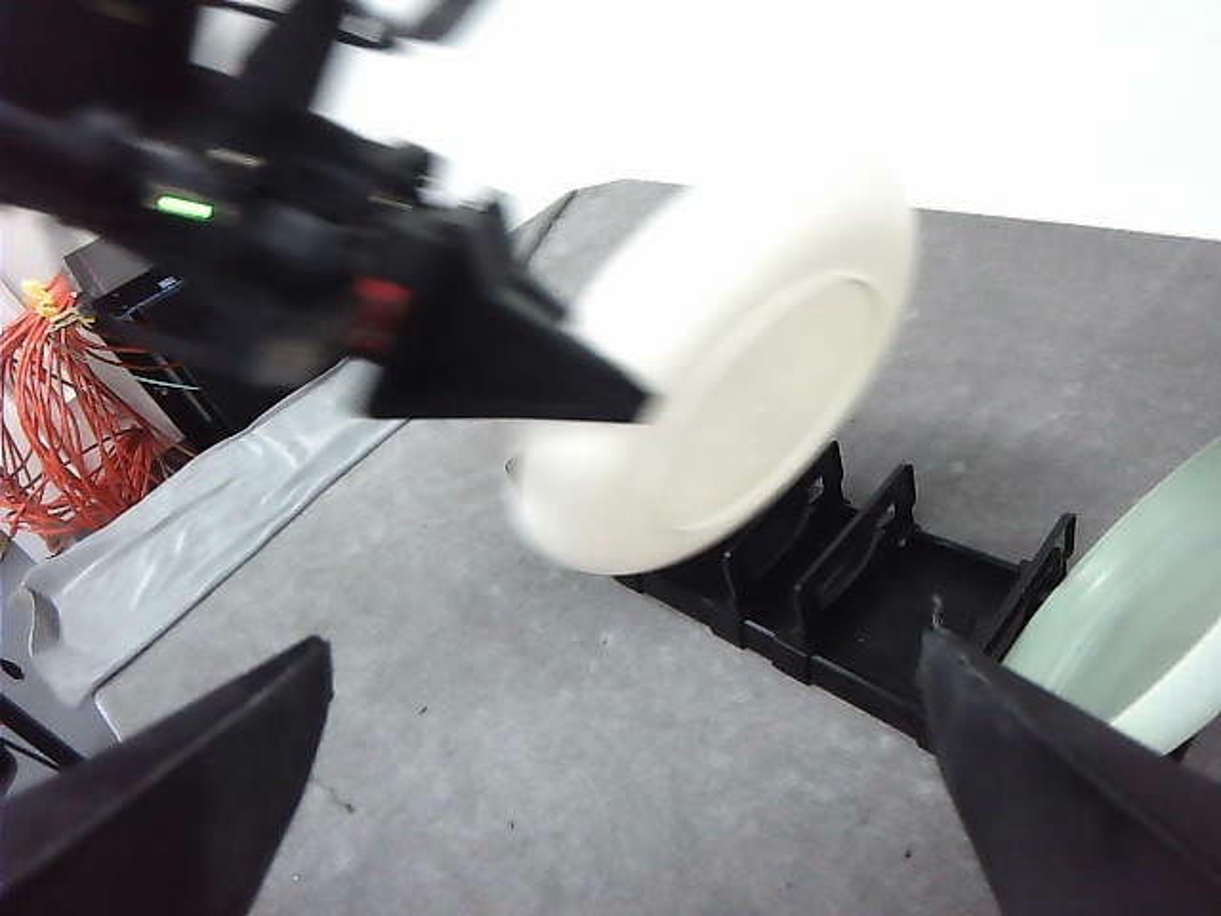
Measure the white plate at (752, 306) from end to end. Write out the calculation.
True size ≈ 17.8 cm
Opposite edges: (568, 563), (851, 160)
Size in the image = √((851 - 568)² + (563 - 160)²) = 492 px
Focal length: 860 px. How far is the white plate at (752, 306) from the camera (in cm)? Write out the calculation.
Depth = focal length × true size / size in the image = 860 × 17.8 / 492 = 31.1 cm
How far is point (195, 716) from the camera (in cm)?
9.7
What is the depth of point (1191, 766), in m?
0.390
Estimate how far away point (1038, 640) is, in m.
0.433
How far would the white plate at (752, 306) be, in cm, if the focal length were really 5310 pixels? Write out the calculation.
Depth = focal length × true size / size in the image = 5310 × 17.8 / 492 = 192.1 cm
